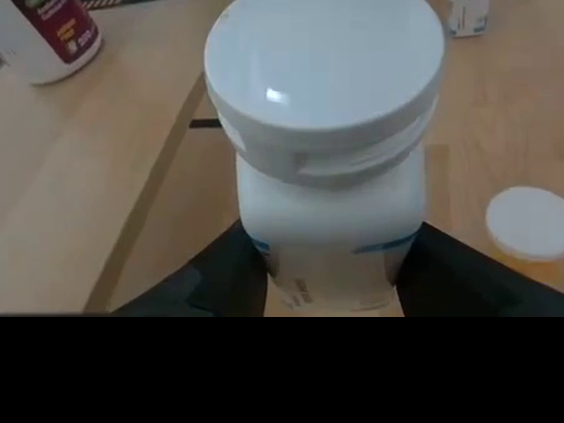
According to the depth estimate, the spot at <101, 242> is eighteen centimetres from the camera.
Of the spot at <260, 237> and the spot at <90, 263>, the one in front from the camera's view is the spot at <260, 237>.
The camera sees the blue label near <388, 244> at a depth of eight centimetres.
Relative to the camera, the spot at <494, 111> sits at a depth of thirty-five centimetres.
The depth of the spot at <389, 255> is eight centimetres.
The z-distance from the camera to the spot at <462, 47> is forty-one centimetres.
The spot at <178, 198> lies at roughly thirty-nine centimetres from the camera.
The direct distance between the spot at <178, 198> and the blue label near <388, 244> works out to thirty-three centimetres.
